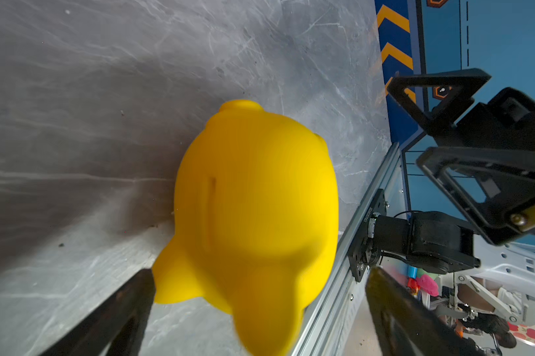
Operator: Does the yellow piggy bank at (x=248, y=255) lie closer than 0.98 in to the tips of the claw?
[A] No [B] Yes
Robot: [B]
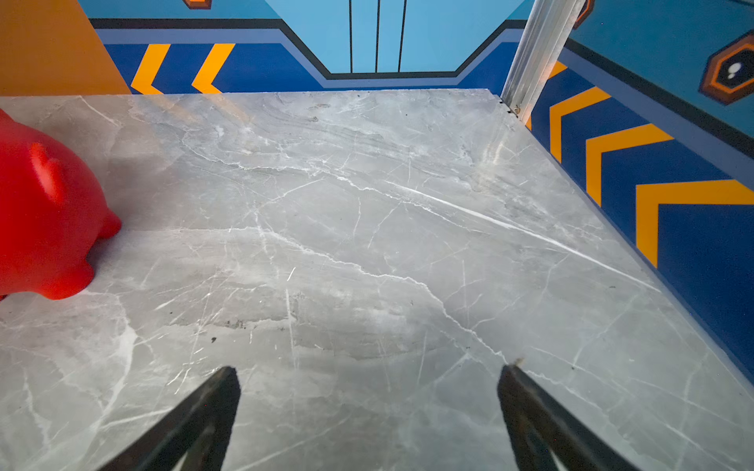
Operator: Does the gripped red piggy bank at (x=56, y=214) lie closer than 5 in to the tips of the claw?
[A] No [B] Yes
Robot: [A]
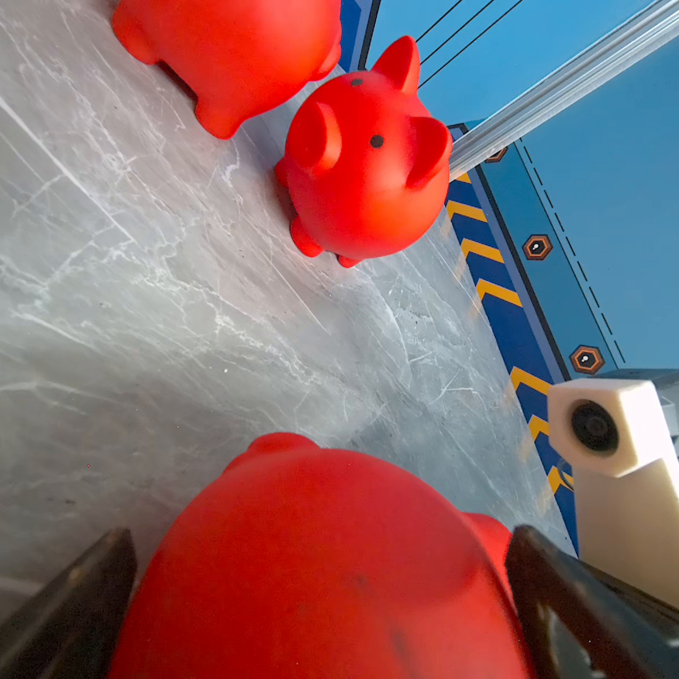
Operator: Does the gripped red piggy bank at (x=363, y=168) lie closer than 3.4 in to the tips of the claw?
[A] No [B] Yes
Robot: [A]
